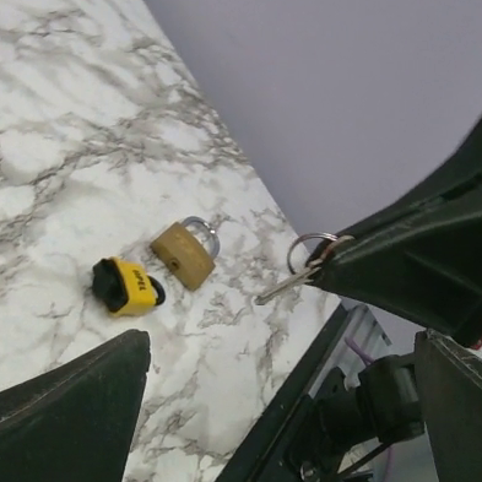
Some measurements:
What distance separates the brass padlock from the camera? No need to be exact. Answer: 50 cm
From the wrist camera view, is the brass padlock on the gripper's left side? Answer: yes
